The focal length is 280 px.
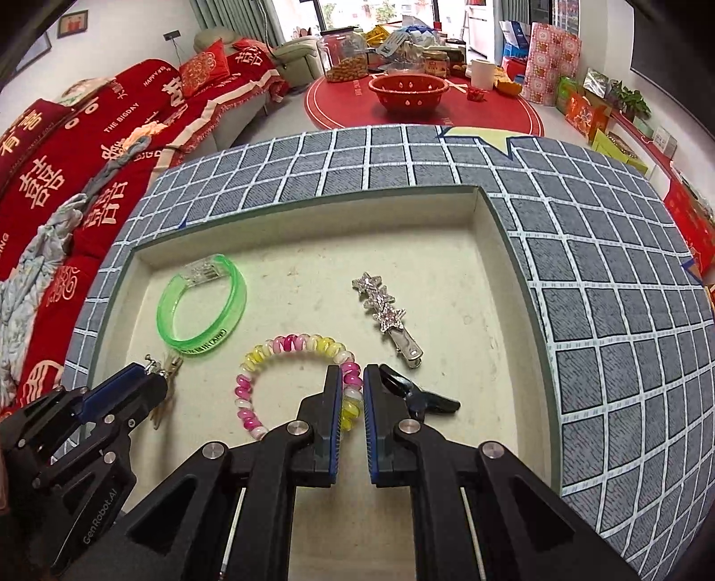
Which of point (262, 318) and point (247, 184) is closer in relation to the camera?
point (262, 318)

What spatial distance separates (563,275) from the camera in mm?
147

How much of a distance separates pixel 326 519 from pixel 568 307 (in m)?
0.187

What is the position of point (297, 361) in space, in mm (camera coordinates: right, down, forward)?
(-29, 31, 148)

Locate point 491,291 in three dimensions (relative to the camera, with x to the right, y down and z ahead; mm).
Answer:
(85, -9, 150)

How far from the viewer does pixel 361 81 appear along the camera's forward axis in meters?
0.682

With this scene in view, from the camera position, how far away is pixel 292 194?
0.740 feet

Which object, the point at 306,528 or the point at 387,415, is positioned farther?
the point at 306,528

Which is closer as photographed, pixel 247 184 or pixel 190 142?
pixel 247 184

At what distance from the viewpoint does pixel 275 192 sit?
0.757ft

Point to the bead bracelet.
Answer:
(295, 347)

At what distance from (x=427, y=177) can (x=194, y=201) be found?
0.816 feet

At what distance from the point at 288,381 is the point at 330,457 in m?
0.081

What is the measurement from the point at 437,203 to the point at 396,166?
0.291ft

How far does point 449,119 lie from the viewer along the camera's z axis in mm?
470

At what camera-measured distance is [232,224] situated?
177 mm

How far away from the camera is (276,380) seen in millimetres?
145

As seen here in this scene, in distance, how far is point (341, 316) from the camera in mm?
158

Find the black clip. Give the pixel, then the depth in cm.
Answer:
(420, 396), 11.6 cm

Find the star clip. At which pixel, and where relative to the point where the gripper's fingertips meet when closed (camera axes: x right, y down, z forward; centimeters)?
[387, 320], offset (1.9, -2.9, 1.5)
